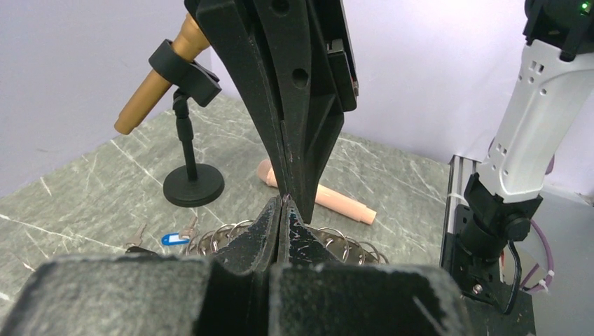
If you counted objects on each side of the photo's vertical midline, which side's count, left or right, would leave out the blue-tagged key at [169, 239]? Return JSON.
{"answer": "right"}
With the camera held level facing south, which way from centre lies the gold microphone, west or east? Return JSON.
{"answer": "east"}
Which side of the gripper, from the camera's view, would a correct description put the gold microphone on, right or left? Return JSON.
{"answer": "left"}
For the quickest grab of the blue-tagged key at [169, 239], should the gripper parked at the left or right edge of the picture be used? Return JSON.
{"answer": "left"}
